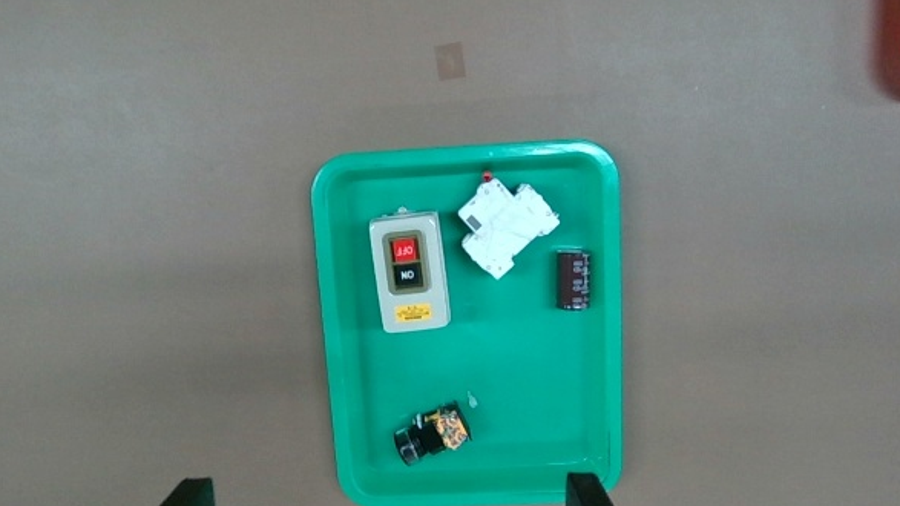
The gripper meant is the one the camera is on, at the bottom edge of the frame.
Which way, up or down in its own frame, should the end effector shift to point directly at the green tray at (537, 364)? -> Down
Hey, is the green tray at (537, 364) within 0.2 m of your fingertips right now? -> No
